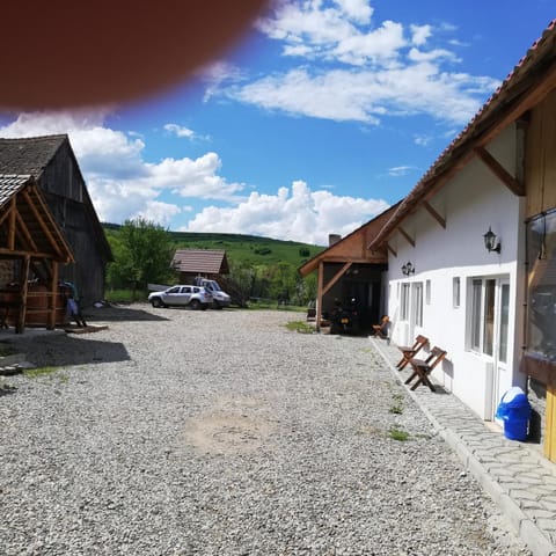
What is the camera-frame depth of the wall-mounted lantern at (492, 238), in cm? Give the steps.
Edges: (484, 233), (500, 253)
True span parallel to the image plane ≈ 32.3 cm
Span in pixels = √((500 - 484)² + (253 - 233)²) = 26 px
Focal length ≈ 580 px
Distance from the camera = focal length · true span / span in pixels = 580 · 32.3 / 26 = 720.5 cm
